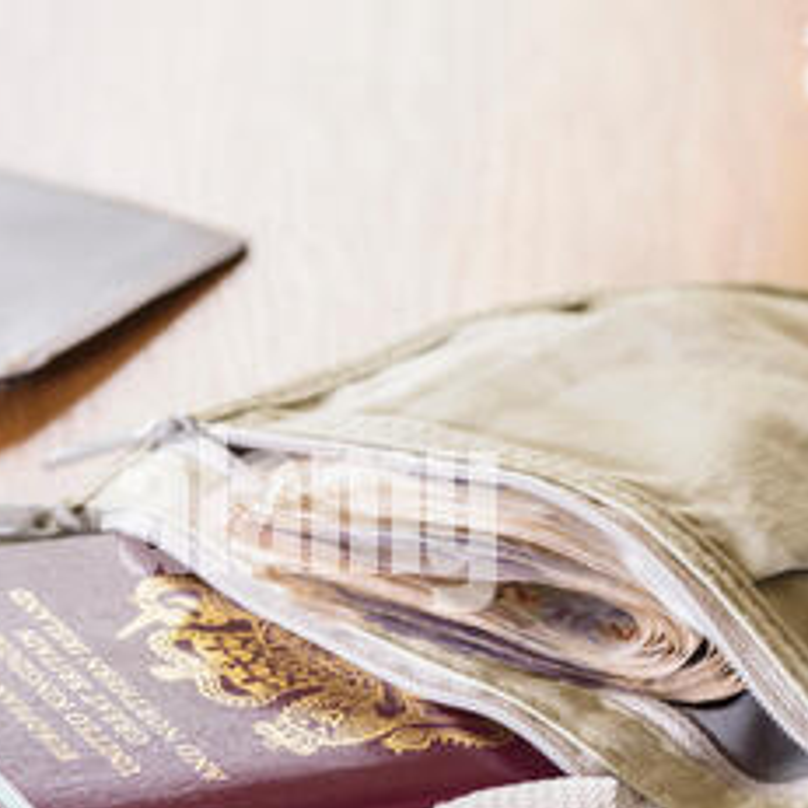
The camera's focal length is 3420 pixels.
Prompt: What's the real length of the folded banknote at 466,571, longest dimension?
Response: 0.072 meters

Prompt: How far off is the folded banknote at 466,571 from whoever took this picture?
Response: 0.455 meters

